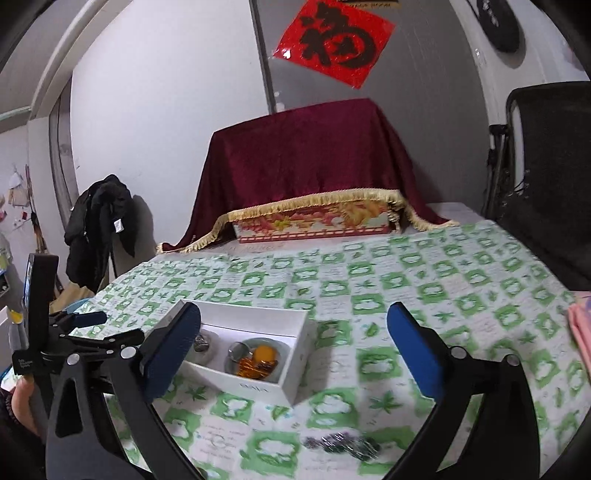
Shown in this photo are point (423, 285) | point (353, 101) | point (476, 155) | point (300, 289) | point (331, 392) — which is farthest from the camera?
point (476, 155)

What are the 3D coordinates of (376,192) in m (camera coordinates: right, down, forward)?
(0.177, -0.103, 0.450)

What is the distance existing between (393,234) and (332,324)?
312 millimetres

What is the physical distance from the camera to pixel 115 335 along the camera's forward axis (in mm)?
161

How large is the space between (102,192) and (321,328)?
1075mm

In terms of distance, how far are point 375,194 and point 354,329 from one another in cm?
31.1

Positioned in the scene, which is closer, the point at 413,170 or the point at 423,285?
the point at 423,285

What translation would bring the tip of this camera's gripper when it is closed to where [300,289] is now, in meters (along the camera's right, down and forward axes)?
(0.011, 0.037, 0.214)

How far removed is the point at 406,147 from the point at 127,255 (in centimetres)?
139.7

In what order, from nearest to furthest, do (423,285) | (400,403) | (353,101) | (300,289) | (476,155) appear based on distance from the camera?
(400,403), (423,285), (300,289), (353,101), (476,155)

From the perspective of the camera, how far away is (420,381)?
0.06 meters

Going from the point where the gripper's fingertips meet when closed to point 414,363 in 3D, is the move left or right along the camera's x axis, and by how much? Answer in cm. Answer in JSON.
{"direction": "right", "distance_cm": 4.6}

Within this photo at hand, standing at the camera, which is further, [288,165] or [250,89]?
[250,89]

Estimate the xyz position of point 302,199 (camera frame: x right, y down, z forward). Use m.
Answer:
(0.021, -0.096, 0.509)

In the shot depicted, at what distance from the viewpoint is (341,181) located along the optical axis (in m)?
0.47

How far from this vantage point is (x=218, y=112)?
717 mm

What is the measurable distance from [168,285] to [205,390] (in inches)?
11.62

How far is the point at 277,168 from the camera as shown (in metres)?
0.50

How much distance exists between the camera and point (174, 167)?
0.85 m

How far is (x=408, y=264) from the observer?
1.125 feet

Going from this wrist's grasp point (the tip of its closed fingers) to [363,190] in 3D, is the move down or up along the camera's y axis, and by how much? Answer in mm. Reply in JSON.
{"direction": "up", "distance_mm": 146}

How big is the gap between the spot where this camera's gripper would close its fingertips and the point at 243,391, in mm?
117

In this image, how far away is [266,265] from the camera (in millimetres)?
435

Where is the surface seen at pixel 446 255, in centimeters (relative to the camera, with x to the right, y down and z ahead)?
(27.5, 2.5, 33.8)

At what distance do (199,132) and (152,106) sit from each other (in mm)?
344

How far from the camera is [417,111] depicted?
56.8 centimetres
